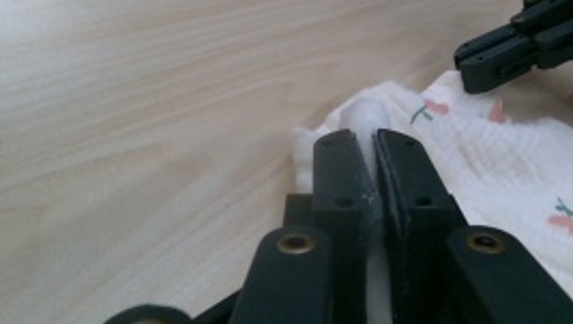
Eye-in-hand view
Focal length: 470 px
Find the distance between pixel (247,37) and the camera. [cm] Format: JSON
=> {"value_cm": 24.8}
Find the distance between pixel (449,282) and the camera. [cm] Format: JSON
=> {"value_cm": 6.9}
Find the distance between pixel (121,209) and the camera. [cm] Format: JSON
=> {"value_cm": 16.7}
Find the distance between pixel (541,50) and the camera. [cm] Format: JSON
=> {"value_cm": 24.7}
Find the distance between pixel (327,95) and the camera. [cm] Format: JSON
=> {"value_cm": 24.1}
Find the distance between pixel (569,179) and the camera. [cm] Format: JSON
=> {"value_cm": 24.6}
